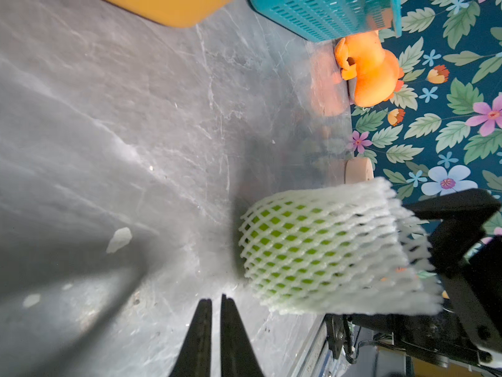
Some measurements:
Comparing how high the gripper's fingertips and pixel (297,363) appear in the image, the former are higher.
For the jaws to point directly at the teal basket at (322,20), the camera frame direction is up.
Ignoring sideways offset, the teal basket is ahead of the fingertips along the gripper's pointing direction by 231 mm.
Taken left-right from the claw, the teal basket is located 117 mm right.
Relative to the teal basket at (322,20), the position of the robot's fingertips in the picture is lower.
